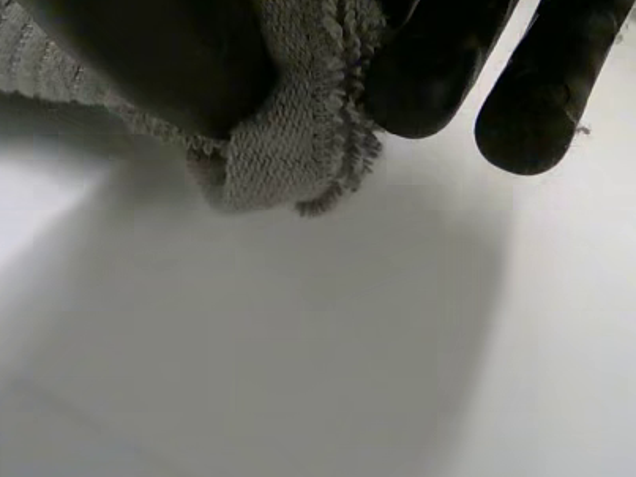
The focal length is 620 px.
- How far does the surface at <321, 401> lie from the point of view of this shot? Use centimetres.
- Its depth is about 17.6 cm.
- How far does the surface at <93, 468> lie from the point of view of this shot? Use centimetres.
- Its depth is about 14.4 cm.
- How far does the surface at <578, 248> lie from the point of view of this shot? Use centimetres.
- Its depth is about 26.1 cm.
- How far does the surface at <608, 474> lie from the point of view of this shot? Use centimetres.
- Its depth is about 20.4 cm.
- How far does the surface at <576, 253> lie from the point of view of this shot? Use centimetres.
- Its depth is about 25.9 cm.
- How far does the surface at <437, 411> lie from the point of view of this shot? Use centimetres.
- Its depth is about 19.0 cm.
